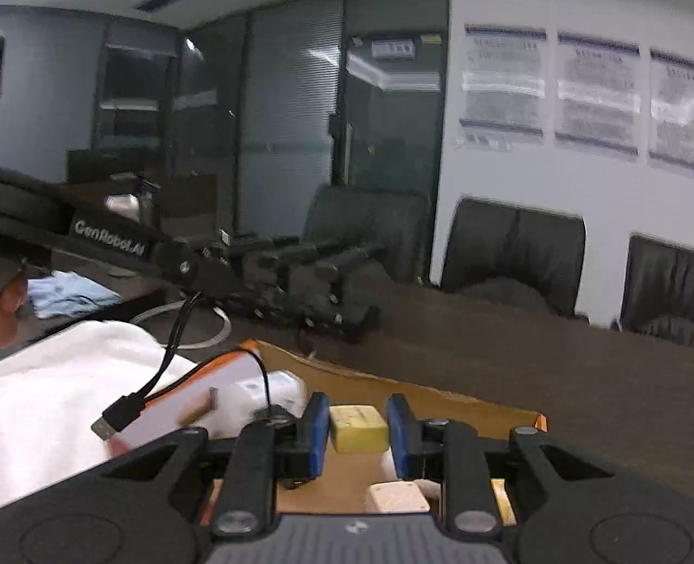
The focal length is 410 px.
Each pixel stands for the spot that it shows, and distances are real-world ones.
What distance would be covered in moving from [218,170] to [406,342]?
3.605m

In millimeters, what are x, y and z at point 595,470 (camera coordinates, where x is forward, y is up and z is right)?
(67, -39, 52)

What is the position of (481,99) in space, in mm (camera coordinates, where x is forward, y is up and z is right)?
(2485, 1264, 906)

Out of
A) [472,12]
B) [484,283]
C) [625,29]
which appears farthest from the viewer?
[472,12]

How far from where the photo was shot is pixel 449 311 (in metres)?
0.795

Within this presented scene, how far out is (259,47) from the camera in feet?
10.791

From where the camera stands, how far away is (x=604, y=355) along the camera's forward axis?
0.614 meters

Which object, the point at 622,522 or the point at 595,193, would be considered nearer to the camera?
the point at 622,522

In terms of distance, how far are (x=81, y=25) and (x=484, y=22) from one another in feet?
11.737

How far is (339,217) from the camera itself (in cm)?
155.6

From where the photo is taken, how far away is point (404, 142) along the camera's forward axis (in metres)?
2.856

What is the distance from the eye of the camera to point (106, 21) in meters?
2.895

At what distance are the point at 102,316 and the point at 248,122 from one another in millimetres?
3356

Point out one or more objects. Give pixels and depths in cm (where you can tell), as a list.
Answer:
- white adapter (276, 390): 36.9 cm
- USB cable (169, 349)
- orange-edged cardboard box (467, 401): 35.5 cm
- small yellow block (360, 428): 12.0 cm
- cloth (30, 404): 36.3 cm

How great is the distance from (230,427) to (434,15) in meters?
3.088

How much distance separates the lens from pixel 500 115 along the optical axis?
244.3cm

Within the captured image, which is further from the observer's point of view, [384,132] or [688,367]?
[384,132]

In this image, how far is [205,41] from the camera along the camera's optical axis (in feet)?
11.674
